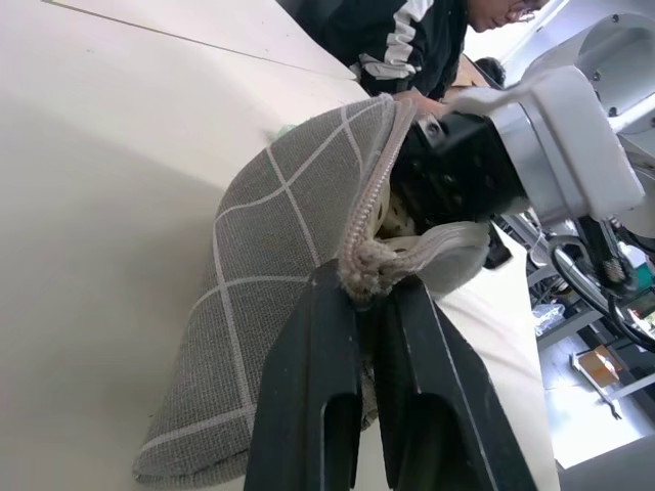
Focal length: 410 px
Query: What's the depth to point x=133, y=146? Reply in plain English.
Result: Around 209 mm.
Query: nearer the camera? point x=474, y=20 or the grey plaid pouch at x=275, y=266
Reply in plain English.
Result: The grey plaid pouch at x=275, y=266 sits closer.
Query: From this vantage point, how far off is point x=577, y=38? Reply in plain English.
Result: I'd say 182 mm.
